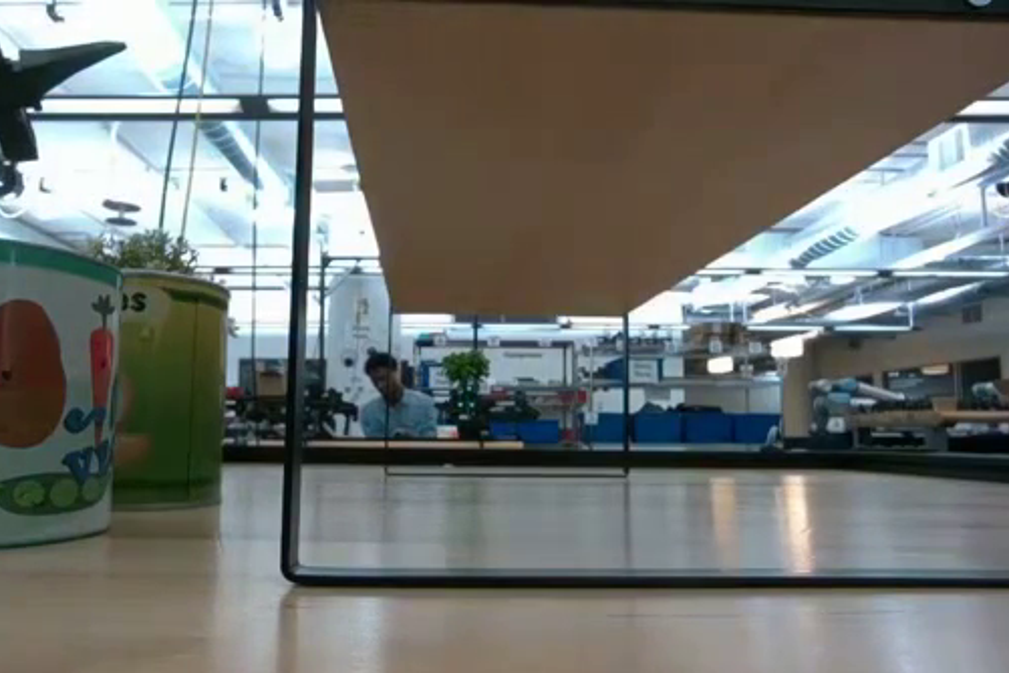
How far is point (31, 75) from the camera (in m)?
0.439
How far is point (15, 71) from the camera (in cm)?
44.1
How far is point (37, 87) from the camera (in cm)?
44.5
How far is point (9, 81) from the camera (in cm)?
44.1
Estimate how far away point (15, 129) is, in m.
0.449
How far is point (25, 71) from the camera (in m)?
0.436
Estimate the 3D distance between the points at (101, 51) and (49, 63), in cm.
3.7
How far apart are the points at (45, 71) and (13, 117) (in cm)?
3.8
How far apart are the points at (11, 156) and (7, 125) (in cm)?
2.1
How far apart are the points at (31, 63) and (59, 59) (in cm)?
1.8
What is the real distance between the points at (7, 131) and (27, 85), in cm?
3.5
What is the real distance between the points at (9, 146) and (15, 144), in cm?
0.4
